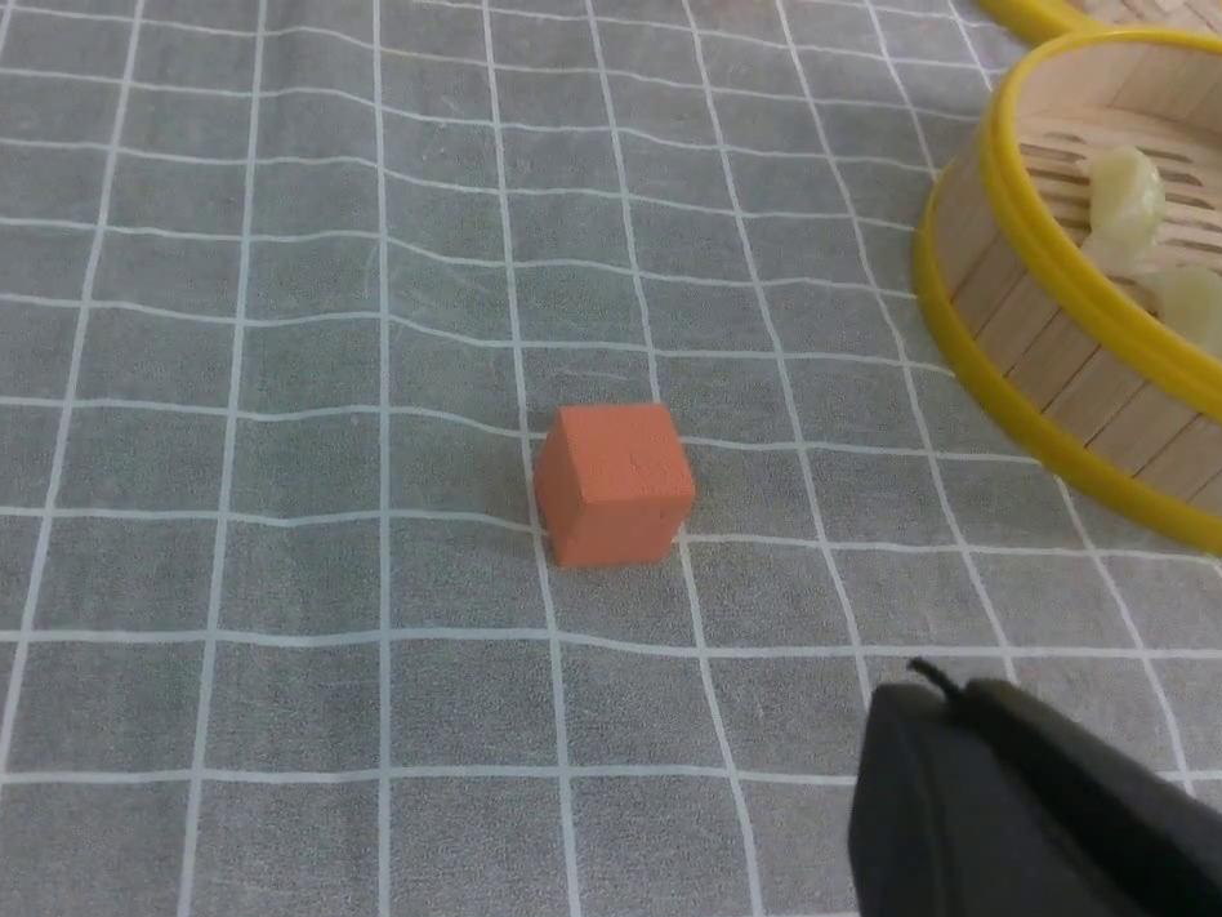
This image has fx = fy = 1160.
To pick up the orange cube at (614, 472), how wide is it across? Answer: 4.9 centimeters
